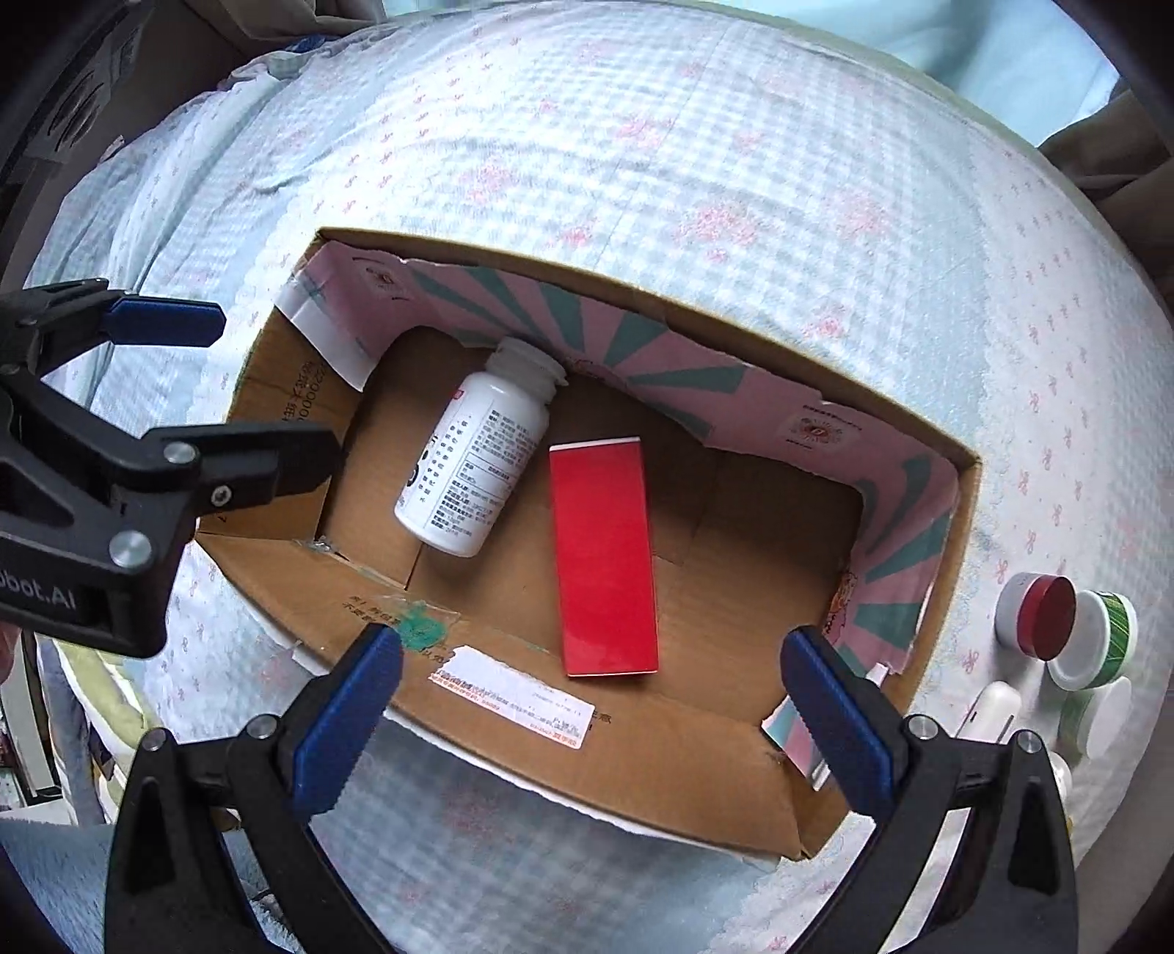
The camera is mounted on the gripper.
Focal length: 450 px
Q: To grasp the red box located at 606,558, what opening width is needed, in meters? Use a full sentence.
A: A gripper closing on the red box located at 606,558 needs an opening of about 0.040 m.
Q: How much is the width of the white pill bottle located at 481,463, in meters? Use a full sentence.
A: Side to side, the width of the white pill bottle located at 481,463 is about 0.046 m.
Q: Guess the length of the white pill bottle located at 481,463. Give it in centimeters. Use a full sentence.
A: Measured along its longest side, the white pill bottle located at 481,463 is about 10.4 cm.
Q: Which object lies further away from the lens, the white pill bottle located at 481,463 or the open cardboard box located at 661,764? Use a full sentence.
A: Comparing the white pill bottle located at 481,463 with the open cardboard box located at 661,764, the object at greater depth is the white pill bottle.
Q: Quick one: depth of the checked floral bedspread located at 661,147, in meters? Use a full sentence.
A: The z-distance from the camera to the checked floral bedspread located at 661,147 is 0.235 m.
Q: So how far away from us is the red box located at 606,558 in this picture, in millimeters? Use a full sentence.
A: The depth of the red box located at 606,558 is 186 mm.
